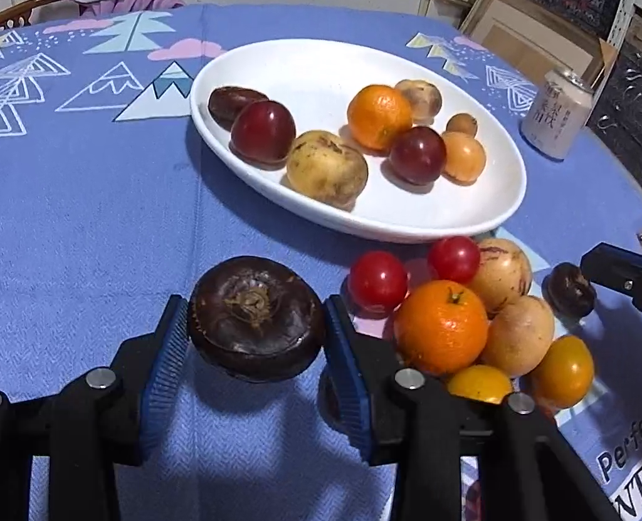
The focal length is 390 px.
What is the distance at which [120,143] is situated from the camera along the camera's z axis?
0.776 feet

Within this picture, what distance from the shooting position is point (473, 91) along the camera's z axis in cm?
42.2

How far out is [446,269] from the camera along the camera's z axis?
0.181m

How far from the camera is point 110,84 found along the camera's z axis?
0.282 metres

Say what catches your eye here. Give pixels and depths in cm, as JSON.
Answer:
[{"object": "white oval plate", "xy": [321, 62], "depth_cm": 33.2}, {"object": "dark brown round fruit", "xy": [257, 316], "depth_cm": 10.9}]

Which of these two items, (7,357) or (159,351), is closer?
(159,351)

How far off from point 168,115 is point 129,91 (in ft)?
0.194

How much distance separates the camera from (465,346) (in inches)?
6.27

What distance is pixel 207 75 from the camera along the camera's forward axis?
0.822ft

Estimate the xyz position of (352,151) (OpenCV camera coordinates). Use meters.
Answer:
(0.018, -0.059, 0.205)

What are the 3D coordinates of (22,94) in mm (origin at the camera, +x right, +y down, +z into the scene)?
(-273, -150, 253)

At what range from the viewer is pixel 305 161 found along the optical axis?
194 millimetres

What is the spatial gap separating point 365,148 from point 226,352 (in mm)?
206

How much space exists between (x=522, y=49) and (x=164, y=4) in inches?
46.43

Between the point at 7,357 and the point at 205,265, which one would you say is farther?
the point at 205,265

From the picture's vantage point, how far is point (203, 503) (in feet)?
0.404

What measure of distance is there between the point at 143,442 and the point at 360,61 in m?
0.368

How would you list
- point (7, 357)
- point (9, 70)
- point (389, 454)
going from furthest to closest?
point (9, 70) → point (7, 357) → point (389, 454)
